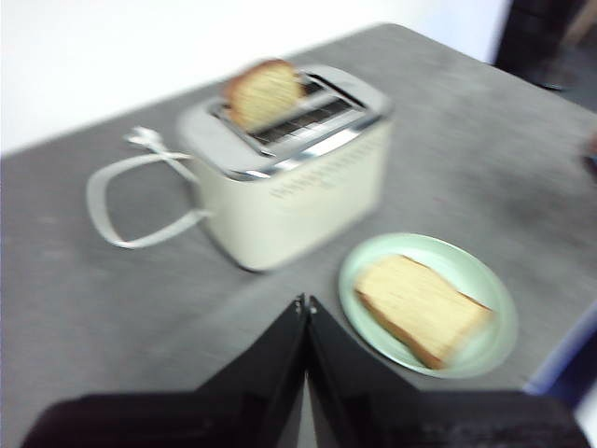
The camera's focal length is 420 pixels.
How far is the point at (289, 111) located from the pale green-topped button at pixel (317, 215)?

I don't see the pale green-topped button anywhere in the frame.

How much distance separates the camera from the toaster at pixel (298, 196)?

19.3 inches

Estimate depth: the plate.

21.6 inches

